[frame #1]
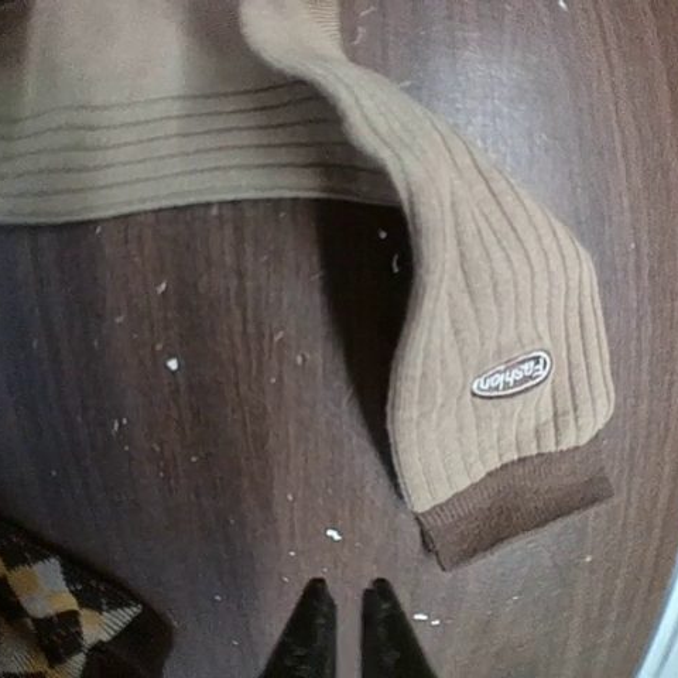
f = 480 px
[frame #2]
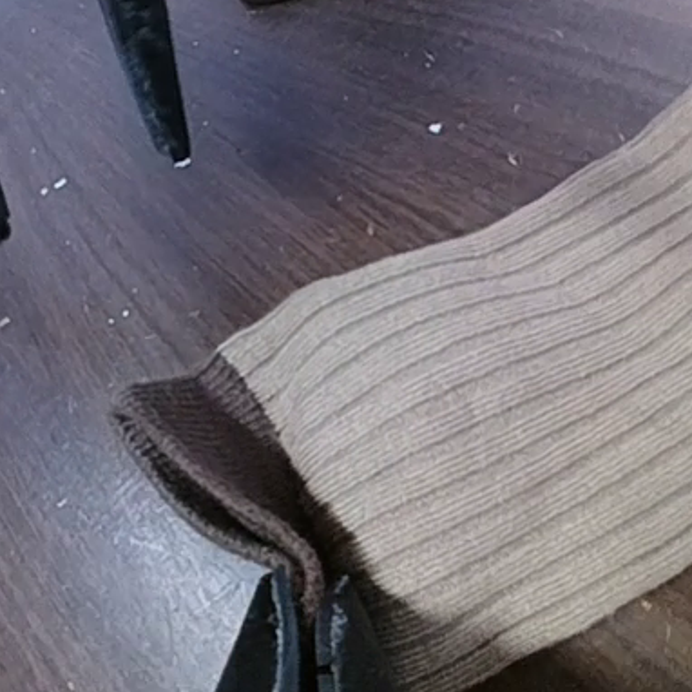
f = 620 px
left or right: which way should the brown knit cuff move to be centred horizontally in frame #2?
Right

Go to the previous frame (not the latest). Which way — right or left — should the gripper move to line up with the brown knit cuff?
Right

